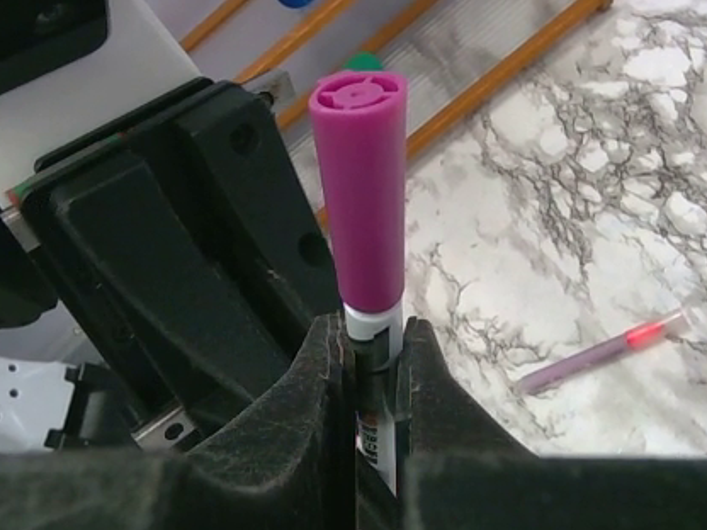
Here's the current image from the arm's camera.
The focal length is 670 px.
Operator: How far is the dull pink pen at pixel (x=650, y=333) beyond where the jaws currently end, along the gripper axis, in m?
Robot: 0.156 m.
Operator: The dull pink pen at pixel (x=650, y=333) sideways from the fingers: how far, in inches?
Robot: 6.5 in to the right.
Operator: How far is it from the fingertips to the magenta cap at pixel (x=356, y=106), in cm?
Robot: 7.4 cm.
